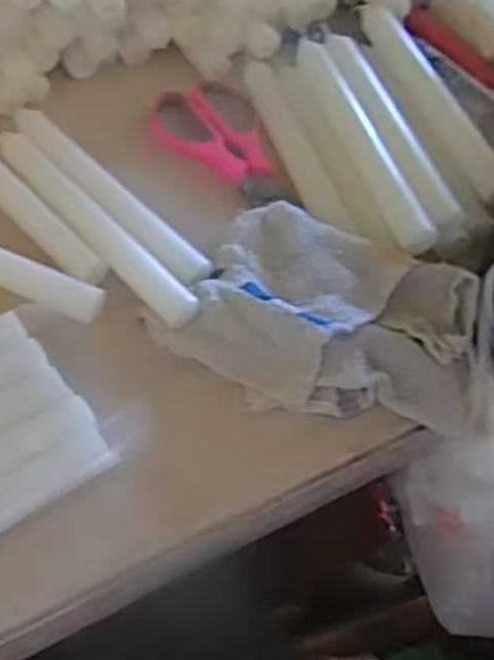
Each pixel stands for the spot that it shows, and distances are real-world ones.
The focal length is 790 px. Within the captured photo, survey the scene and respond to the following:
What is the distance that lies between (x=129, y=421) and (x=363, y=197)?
0.740 feet

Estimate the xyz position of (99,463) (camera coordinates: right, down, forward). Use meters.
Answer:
(-0.076, 0.068, 0.392)

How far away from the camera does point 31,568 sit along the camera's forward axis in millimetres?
375

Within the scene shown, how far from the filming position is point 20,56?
55.3 centimetres

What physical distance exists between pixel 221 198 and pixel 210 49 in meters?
0.164

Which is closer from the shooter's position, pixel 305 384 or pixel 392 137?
pixel 305 384

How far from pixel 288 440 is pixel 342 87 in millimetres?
278

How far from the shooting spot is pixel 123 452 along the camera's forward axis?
40.0 centimetres

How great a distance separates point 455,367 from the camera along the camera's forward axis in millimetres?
471

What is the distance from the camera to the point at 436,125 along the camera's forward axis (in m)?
0.577

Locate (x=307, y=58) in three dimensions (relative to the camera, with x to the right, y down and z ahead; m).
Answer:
(0.043, -0.203, 0.605)

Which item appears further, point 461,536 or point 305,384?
point 461,536

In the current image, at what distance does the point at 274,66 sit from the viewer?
2.021ft

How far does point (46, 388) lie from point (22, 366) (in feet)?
0.062

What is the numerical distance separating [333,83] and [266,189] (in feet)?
0.370

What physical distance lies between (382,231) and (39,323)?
22.1 centimetres

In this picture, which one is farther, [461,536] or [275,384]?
[461,536]

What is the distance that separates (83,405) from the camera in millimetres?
405

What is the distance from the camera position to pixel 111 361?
441 mm

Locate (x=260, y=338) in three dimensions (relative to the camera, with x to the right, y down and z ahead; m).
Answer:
(0.006, 0.005, 0.443)

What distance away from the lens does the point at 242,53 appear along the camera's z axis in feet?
2.044
